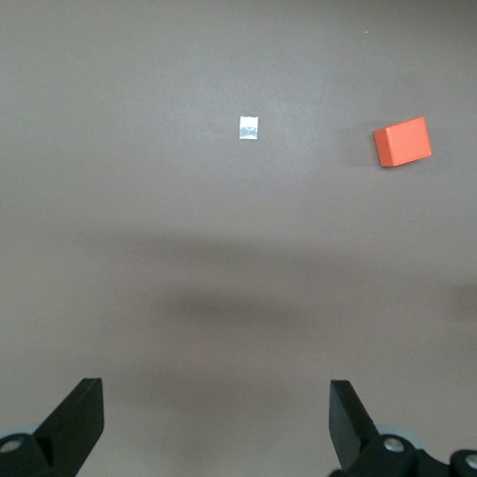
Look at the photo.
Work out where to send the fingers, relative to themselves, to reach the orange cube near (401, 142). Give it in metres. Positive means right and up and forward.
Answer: +0.206, +0.158, +0.322
